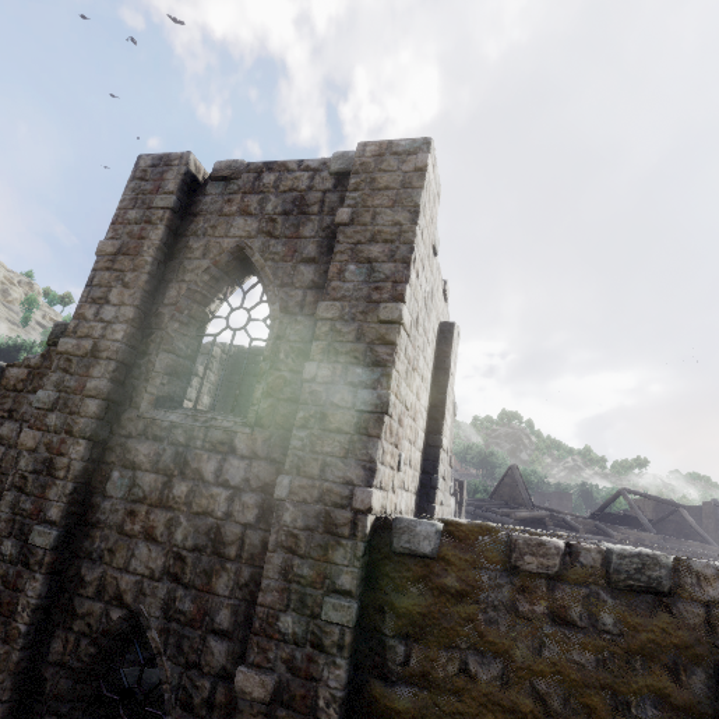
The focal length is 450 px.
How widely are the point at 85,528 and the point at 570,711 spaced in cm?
707

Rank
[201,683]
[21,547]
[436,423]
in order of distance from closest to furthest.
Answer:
[201,683], [21,547], [436,423]

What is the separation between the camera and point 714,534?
1485 inches

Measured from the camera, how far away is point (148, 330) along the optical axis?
8080 mm

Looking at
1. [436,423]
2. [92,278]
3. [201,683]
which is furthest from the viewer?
[436,423]

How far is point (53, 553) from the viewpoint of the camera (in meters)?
6.67

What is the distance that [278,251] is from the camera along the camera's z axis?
791cm

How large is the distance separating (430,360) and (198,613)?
6985 mm

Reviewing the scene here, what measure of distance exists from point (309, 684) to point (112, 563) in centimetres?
353

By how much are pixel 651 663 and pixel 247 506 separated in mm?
5261

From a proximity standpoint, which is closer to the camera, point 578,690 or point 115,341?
point 578,690

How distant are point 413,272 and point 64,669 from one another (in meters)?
7.61

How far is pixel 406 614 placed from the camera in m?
5.34

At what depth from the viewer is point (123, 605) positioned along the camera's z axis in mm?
6353

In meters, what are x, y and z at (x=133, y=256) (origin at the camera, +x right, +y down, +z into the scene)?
(-4.05, -1.84, 8.38)

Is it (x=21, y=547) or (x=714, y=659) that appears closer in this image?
(x=714, y=659)

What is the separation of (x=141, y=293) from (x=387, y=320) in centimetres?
451

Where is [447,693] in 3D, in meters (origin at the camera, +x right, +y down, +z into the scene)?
(1.03, 3.88, 4.93)

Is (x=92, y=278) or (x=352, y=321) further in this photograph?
(x=92, y=278)

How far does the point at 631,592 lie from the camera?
15.6ft

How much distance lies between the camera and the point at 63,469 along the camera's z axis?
7.07 m

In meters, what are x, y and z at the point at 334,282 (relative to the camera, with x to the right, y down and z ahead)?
(-0.37, -1.17, 6.98)

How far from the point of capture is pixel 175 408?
25.2 feet
